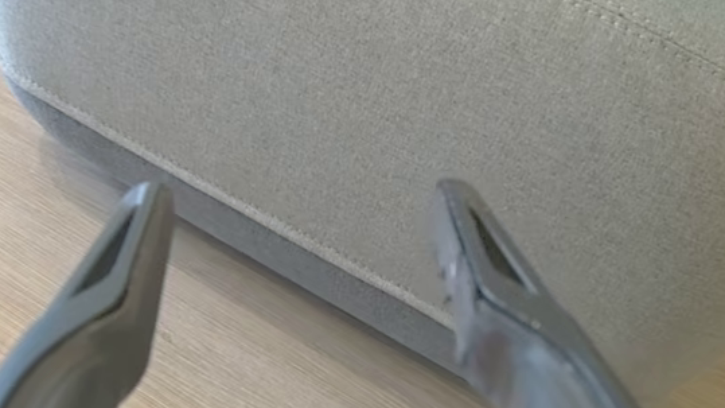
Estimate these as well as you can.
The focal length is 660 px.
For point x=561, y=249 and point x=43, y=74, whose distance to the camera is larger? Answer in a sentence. Of point x=561, y=249 and point x=43, y=74, the one sitting further away is point x=43, y=74.
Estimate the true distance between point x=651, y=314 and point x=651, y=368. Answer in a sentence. As the crow flies, point x=651, y=314 to point x=651, y=368 is 5.3 cm.
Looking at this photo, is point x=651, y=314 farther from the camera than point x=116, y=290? Yes.
